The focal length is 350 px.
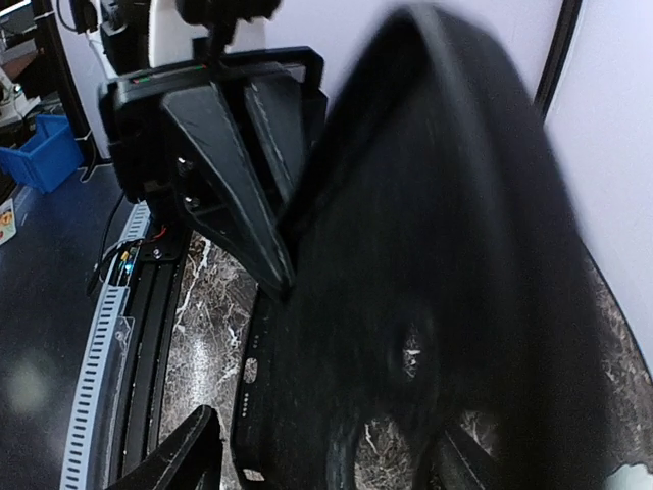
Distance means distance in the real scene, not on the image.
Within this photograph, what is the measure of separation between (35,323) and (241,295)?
337mm

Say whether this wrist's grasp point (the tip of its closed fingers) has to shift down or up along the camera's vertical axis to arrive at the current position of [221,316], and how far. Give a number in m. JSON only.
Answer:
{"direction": "down", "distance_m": 0.041}

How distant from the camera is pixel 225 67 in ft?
0.41

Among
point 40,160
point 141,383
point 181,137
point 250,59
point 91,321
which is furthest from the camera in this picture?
point 40,160

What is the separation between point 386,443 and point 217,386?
0.662ft

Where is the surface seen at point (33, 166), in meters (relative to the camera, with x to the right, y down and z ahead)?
(-0.590, -0.164, 0.547)

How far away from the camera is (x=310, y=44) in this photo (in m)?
0.56

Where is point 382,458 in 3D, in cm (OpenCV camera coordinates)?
(6.9, 22.7, 32.3)

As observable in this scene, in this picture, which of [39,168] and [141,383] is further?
[39,168]

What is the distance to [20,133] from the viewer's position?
863mm

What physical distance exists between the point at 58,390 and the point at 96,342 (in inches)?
3.47

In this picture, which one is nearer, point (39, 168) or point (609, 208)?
point (609, 208)

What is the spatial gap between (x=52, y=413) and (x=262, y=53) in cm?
47.2

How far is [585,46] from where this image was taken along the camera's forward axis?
1.549 feet

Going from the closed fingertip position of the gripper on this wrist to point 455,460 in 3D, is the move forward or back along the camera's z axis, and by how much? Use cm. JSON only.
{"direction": "back", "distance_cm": 3.2}

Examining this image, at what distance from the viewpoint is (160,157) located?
134mm

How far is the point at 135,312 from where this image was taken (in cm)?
43.4

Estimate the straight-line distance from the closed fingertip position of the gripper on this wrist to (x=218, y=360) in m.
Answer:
0.34

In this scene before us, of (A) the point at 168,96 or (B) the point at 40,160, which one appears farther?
(B) the point at 40,160

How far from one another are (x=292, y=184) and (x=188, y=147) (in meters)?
0.04

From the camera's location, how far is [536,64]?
0.58 m

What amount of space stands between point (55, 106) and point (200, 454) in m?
1.29

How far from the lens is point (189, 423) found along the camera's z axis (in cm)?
7.7

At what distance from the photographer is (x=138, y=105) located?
108 millimetres

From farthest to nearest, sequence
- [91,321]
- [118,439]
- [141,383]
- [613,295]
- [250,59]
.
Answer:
[613,295]
[91,321]
[141,383]
[118,439]
[250,59]

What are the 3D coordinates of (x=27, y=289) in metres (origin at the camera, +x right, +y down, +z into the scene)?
(-0.487, 0.073, 0.444)

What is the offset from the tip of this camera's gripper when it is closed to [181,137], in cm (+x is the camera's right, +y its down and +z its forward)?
(-4.6, -8.8, 1.4)
